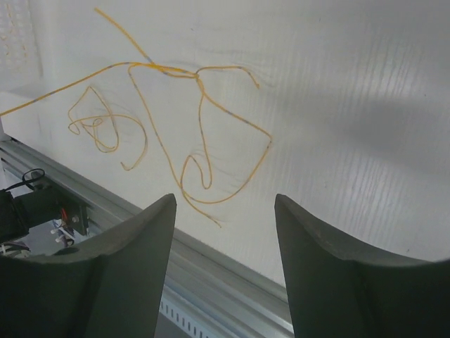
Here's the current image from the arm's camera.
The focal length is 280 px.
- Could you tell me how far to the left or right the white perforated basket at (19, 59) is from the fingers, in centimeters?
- Probably 30.8 cm left.
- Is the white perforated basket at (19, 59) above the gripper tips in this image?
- Yes.
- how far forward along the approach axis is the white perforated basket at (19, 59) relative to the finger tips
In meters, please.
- 0.307 m forward.
